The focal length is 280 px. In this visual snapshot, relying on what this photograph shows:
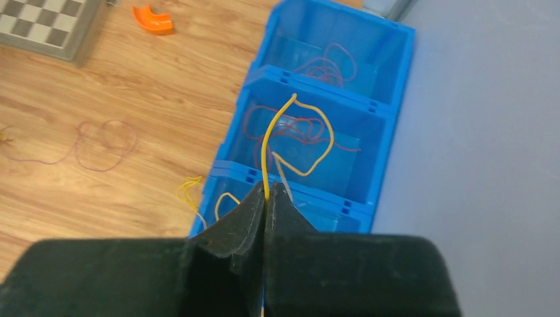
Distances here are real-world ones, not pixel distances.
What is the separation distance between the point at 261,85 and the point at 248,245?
15.34 inches

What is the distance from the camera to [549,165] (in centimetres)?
17.0

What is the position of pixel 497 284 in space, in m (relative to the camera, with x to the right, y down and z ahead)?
(0.140, 0.082, 0.179)

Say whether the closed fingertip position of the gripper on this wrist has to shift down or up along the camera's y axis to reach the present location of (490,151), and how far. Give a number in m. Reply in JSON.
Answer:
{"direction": "up", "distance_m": 0.022}

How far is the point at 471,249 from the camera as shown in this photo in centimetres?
20.7

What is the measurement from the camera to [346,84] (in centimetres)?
54.2

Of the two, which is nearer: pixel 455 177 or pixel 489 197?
pixel 489 197

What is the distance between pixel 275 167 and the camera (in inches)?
19.57

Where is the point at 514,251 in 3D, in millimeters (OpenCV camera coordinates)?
(148, 59, 175)

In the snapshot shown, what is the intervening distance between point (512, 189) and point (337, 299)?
0.222 metres

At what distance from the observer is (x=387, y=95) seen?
446mm

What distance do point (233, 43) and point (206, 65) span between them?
0.227 ft

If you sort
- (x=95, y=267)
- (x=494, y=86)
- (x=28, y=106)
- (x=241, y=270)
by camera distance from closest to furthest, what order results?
(x=95, y=267) → (x=241, y=270) → (x=494, y=86) → (x=28, y=106)

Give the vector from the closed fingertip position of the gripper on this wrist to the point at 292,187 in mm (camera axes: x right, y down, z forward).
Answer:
(26, 24, 234)

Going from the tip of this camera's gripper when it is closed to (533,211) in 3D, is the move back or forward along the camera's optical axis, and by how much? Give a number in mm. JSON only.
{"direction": "forward", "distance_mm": 22}

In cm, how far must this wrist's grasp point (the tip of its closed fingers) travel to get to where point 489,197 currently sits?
17.4

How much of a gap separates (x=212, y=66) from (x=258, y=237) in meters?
0.499

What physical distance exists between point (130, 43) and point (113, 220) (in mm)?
322

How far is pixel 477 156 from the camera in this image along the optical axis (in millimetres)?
233

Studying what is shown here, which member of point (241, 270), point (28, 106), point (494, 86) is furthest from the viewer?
point (28, 106)

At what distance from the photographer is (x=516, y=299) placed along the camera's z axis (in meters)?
0.165

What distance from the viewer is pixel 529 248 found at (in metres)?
0.166

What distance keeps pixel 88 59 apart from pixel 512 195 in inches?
24.89

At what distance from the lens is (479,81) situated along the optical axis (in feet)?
0.862

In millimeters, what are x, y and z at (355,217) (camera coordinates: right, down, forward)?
(106, 82, 383)

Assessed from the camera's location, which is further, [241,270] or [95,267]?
[241,270]

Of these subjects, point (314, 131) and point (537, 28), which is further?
point (314, 131)
